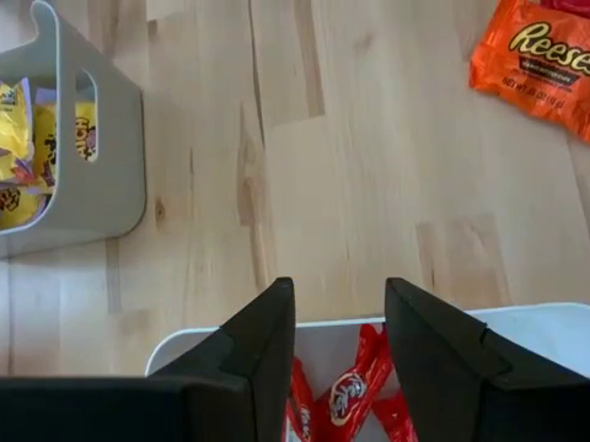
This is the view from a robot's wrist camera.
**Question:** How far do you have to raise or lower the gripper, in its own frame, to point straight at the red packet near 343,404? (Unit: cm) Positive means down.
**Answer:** +10.2

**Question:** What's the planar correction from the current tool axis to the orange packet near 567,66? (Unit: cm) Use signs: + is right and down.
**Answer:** +12.4, -6.2

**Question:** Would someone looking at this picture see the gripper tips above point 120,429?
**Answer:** yes

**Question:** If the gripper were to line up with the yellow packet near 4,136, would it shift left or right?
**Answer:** left

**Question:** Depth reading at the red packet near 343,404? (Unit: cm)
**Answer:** 20.5

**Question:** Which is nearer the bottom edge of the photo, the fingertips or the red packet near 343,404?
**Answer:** the red packet near 343,404

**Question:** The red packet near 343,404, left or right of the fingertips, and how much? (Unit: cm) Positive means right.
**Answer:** +1.0

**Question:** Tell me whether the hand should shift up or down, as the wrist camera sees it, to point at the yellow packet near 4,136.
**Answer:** up

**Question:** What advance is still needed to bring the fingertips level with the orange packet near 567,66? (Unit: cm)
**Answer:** 12.1

